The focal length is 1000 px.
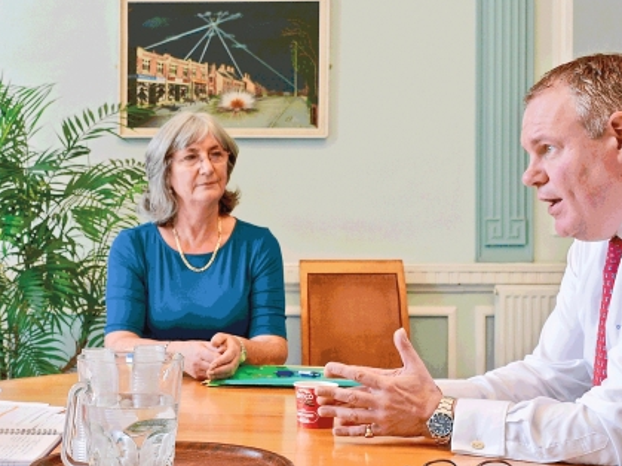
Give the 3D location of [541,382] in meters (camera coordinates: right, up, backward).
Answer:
(0.46, -0.31, -2.11)

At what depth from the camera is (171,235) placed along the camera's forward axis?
3101mm

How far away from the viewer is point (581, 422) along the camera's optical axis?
5.18ft

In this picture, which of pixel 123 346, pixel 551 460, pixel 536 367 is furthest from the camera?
pixel 123 346

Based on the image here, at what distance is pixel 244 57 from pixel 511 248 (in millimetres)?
1414

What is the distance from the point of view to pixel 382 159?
14.5 feet

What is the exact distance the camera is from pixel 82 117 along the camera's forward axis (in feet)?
14.0

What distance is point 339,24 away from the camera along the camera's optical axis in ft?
14.5

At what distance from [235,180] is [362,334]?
34.1 inches

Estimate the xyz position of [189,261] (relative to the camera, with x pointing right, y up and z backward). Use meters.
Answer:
(-0.37, -0.09, -3.04)

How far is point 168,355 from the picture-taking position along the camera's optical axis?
53.2 inches

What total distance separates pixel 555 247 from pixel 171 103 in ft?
5.82

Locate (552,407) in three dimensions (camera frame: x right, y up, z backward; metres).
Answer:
(0.37, -0.27, -1.61)

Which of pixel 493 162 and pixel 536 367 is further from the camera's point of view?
pixel 493 162

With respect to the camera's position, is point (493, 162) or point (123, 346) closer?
point (123, 346)

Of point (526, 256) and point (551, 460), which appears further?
point (526, 256)

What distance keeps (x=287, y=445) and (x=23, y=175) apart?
6.97 feet

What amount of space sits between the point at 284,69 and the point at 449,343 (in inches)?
54.6

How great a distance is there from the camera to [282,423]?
6.04 ft

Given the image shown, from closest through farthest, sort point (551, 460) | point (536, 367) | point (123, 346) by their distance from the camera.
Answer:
1. point (551, 460)
2. point (536, 367)
3. point (123, 346)

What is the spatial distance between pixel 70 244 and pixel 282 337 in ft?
3.41

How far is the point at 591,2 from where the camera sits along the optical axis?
4464 millimetres

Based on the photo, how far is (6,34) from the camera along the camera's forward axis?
14.1ft
